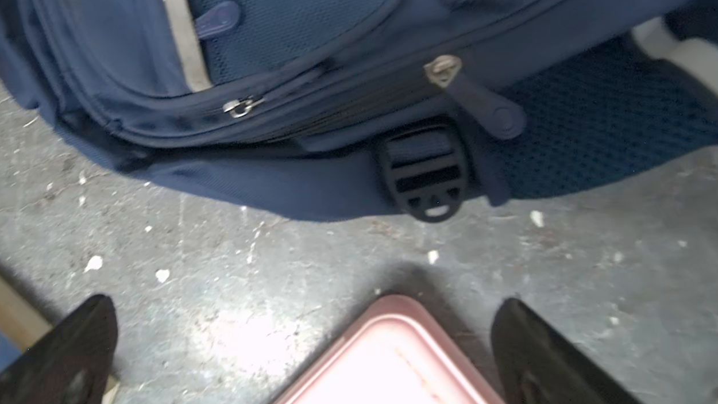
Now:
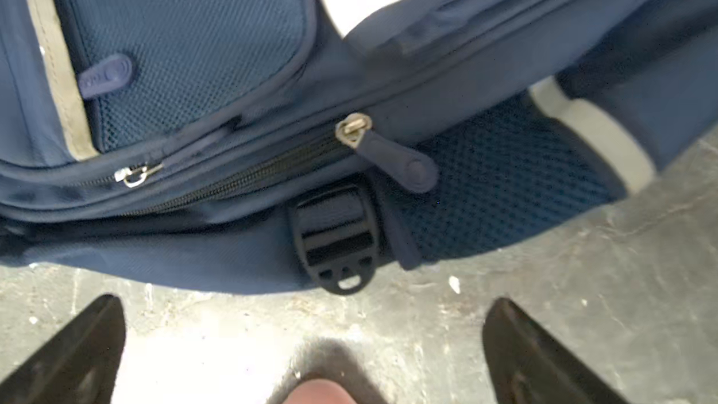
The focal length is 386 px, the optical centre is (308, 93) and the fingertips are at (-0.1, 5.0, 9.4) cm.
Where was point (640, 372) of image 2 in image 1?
out of view
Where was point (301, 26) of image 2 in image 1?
out of view
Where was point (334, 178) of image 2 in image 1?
[423, 116]
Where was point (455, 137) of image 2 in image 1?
[547, 79]
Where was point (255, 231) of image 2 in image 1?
[347, 159]
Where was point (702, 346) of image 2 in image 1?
out of view
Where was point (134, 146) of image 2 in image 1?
[242, 80]
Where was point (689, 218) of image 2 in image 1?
out of view
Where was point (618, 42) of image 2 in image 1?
out of view
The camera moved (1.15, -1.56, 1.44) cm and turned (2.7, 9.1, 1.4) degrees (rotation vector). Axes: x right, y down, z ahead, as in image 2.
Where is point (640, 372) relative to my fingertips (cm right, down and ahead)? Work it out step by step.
In image 1: out of view, so can't triangulate
Depth by eye: about 16.3 cm
Right of the camera: about 14.1 cm
Down from the camera: about 11.0 cm
From the fingertips = (right, down, depth) - fingertips = (14.1, 11.0, 16.3) - (-0.1, 5.0, 9.4) = (14.2, 6.0, 6.9) cm
Is that point where the fingertips would close? no
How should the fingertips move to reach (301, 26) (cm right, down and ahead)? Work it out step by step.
In image 1: out of view, so can't triangulate
Depth by eye: about 14.9 cm
Right of the camera: about -0.3 cm
Down from the camera: about -2.4 cm
From the fingertips = (right, down, depth) - fingertips = (-0.3, -2.4, 14.9) - (-0.1, 5.0, 9.4) = (-0.2, -7.4, 5.5) cm
Is that point where the fingertips would close? no
